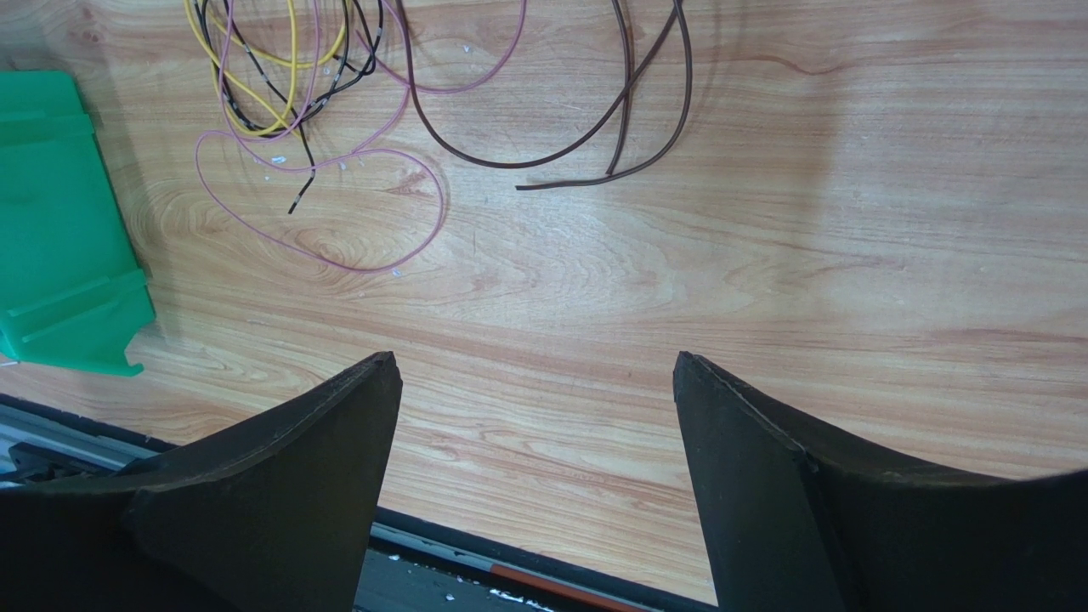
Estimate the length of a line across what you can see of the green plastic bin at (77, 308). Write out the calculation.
Real size ≈ 14.9 cm
Opposite edges: (77, 93), (77, 368)
Apparent size = 368 − 93 = 275 px
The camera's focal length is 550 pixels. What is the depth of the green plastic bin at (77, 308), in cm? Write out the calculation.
Distance = focal length × real size ÷ apparent size = 550 × 14.9 ÷ 275 = 29.8 cm
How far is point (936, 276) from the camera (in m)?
0.181
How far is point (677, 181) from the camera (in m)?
0.200
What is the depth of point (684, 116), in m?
0.181
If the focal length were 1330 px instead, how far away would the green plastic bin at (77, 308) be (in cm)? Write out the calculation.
Distance = focal length × real size ÷ apparent size = 1330 × 14.9 ÷ 275 = 72.1 cm
